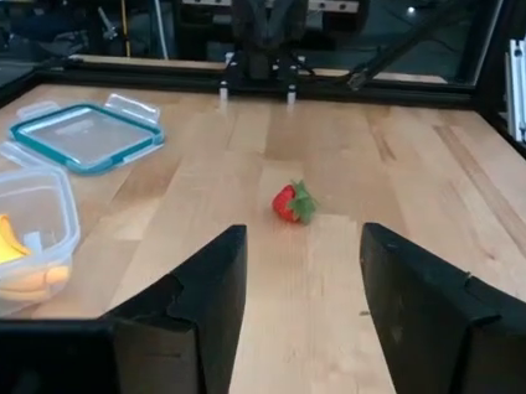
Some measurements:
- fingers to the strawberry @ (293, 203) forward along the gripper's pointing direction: 23.4 cm
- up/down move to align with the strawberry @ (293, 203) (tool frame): down by 9.2 cm
